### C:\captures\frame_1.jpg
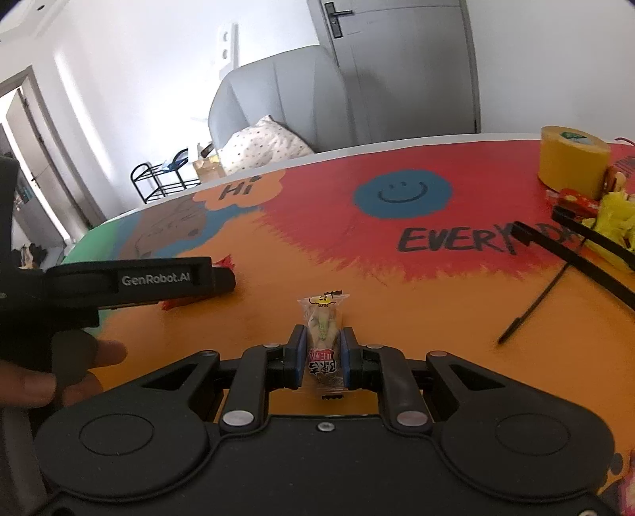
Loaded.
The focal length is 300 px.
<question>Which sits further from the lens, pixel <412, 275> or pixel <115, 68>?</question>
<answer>pixel <115, 68></answer>
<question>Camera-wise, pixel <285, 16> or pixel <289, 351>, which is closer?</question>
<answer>pixel <289, 351></answer>
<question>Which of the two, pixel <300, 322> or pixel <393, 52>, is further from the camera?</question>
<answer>pixel <393, 52></answer>
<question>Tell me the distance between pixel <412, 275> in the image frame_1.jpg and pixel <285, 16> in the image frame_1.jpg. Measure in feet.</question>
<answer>5.9</answer>
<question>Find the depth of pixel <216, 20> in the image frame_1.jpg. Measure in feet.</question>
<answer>4.2</answer>
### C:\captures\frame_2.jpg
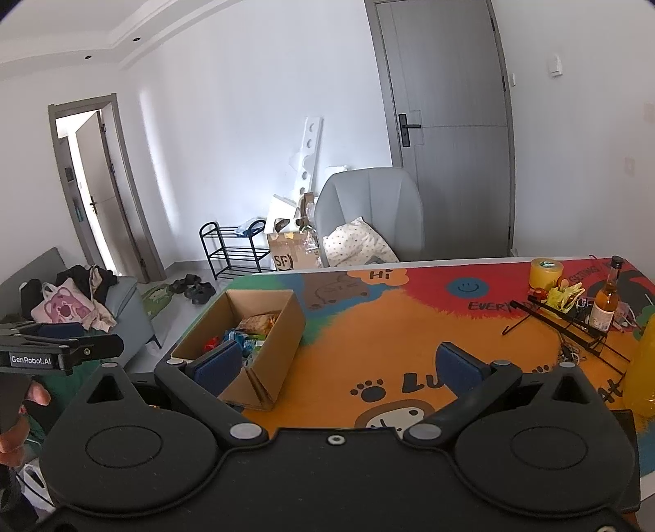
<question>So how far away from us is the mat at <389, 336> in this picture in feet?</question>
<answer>1.8</answer>
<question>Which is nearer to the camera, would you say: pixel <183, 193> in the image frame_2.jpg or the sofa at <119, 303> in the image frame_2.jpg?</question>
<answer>sofa at <119, 303> in the image frame_2.jpg</answer>
